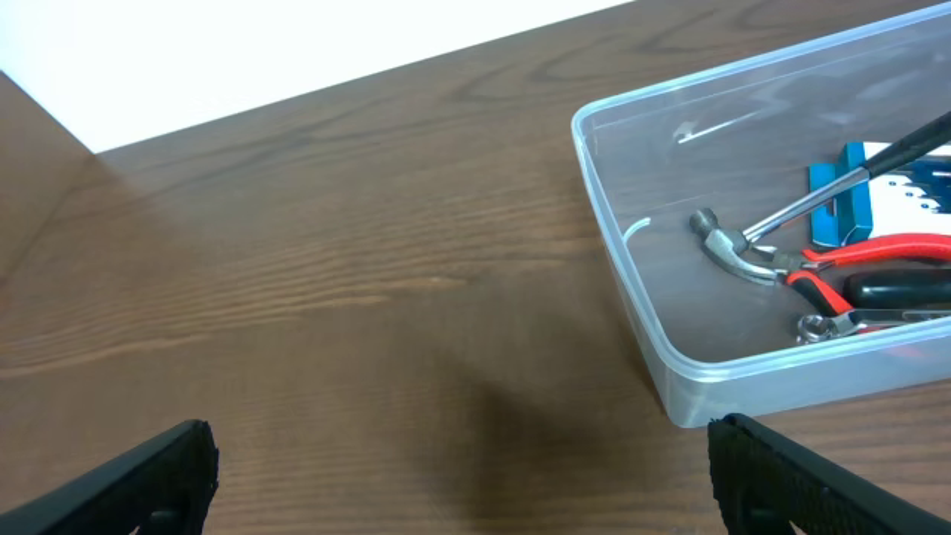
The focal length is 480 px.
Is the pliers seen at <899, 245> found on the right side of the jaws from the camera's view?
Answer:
Yes
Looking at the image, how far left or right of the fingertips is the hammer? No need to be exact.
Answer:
Right: 16 cm
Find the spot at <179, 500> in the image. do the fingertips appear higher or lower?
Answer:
Higher
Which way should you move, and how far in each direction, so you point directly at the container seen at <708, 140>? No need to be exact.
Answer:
Right: 15 cm, up: 1 cm
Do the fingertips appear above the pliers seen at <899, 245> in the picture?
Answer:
No
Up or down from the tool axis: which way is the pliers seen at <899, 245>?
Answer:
Down
